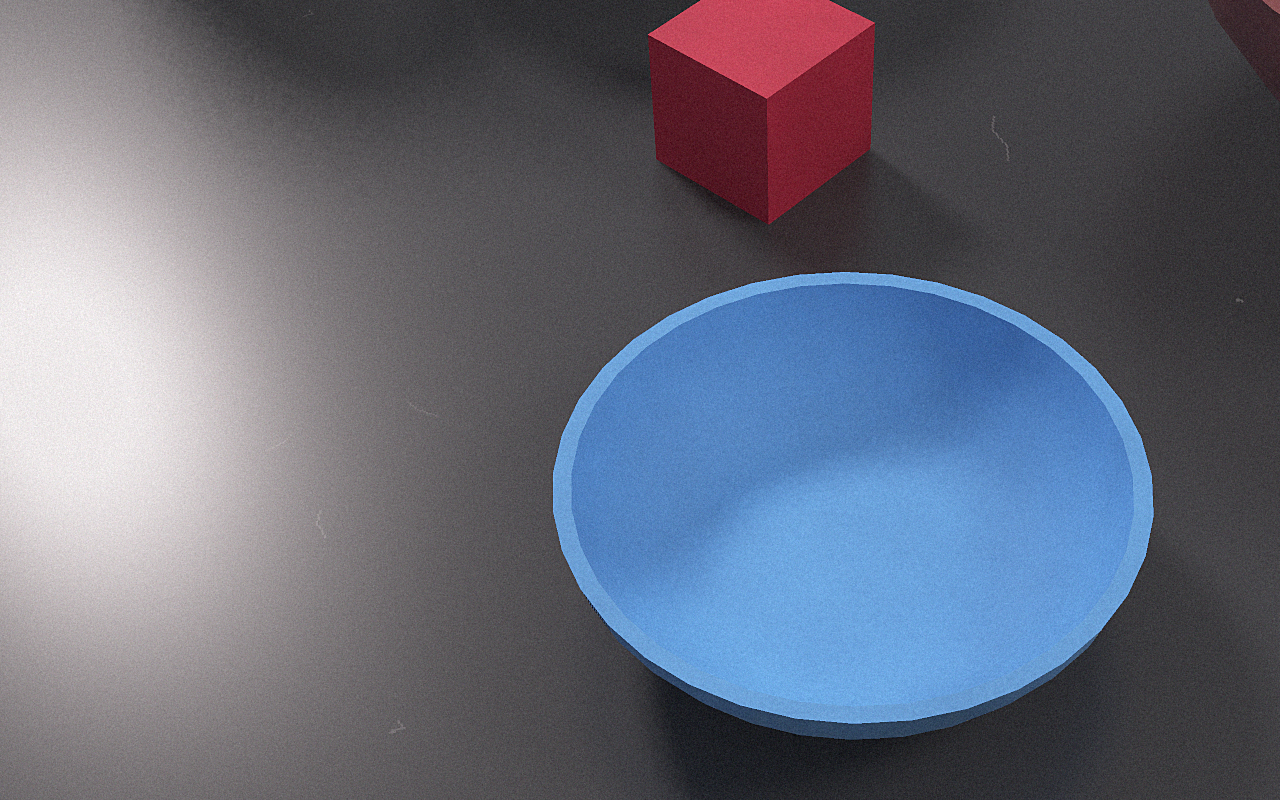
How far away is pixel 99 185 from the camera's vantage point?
418 mm

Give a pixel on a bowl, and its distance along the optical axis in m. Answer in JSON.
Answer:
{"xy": [852, 503], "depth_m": 0.339}

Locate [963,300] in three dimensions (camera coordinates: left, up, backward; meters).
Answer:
(-0.057, 0.017, -0.341)

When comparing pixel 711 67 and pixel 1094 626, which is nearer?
pixel 1094 626

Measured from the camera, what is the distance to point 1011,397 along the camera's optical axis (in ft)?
1.114

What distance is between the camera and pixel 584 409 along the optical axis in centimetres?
32.8

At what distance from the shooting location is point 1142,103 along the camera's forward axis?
416mm

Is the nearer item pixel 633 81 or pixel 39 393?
pixel 39 393

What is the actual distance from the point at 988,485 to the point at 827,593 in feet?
0.118

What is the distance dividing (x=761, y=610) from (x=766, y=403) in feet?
0.141

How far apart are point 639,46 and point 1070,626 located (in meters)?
0.191

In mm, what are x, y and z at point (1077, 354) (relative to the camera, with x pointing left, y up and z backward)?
(-74, 8, -330)

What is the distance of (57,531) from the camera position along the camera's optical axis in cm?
35.0

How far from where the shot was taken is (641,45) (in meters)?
0.441

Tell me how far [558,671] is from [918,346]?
87 millimetres

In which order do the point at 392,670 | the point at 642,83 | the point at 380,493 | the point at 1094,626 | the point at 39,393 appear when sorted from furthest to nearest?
the point at 642,83
the point at 39,393
the point at 380,493
the point at 392,670
the point at 1094,626

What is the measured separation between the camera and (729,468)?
1.130 ft

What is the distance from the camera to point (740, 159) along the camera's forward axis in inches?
15.38
